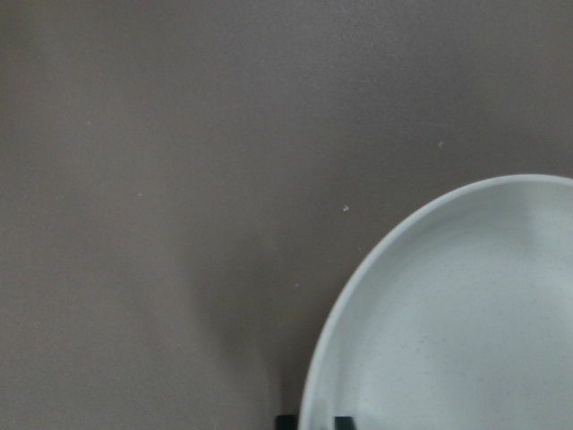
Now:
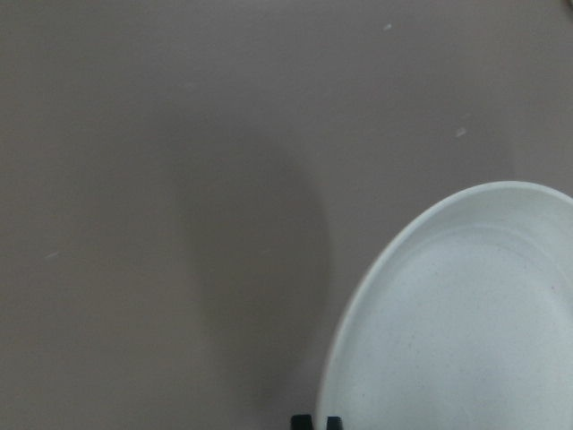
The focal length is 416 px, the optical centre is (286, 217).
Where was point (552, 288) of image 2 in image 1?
out of view
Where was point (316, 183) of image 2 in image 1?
out of view
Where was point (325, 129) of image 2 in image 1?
out of view
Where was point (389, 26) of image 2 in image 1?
out of view
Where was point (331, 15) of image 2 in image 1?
out of view
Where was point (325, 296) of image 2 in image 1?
out of view
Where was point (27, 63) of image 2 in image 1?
out of view
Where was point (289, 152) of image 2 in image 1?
out of view
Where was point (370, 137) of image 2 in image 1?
out of view
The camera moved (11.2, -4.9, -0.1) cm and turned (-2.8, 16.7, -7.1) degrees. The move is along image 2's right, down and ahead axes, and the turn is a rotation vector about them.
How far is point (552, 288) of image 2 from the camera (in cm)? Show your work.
Match in image 1: out of view, so can't triangulate
Depth by eye ≈ 21.2 cm
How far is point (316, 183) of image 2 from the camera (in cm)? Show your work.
Match in image 1: out of view, so can't triangulate
Depth by eye ≈ 26.2 cm
